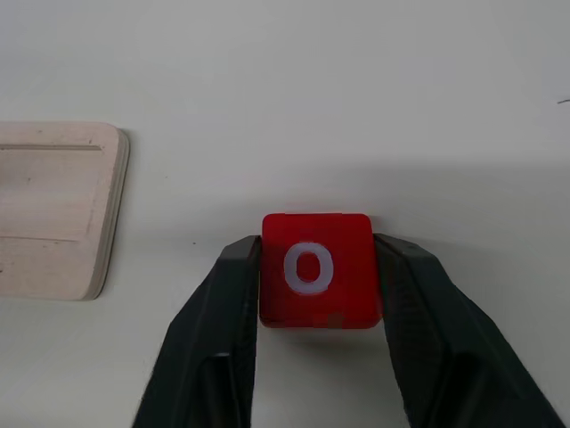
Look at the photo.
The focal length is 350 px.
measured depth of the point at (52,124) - 0.133 m
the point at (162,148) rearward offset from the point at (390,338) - 0.047 m
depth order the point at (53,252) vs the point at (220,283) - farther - the point at (53,252)
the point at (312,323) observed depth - 0.090 m
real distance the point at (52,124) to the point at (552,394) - 0.189 m
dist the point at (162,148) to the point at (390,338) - 0.101 m
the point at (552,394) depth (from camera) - 0.099 m
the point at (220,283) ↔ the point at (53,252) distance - 0.084 m
